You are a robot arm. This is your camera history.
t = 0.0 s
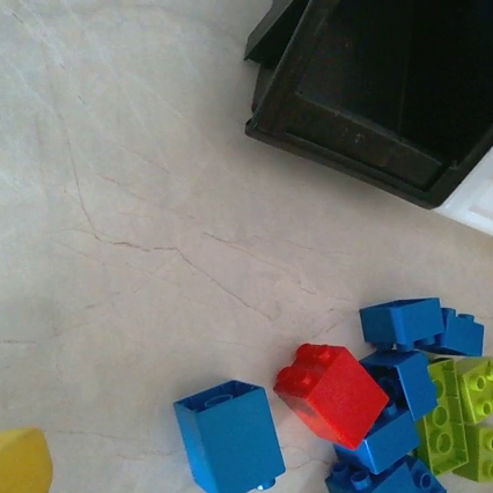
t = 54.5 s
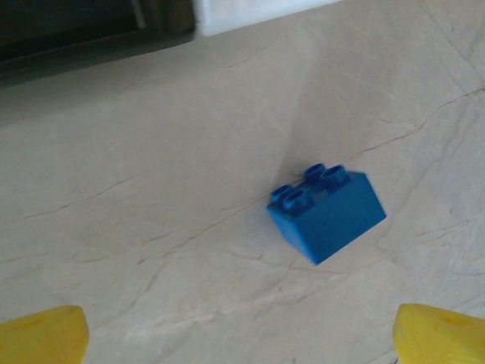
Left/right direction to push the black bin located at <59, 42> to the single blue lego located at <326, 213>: right.
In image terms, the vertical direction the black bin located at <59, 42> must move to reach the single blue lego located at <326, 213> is down.
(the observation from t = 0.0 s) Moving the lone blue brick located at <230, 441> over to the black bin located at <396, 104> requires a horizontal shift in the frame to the right.
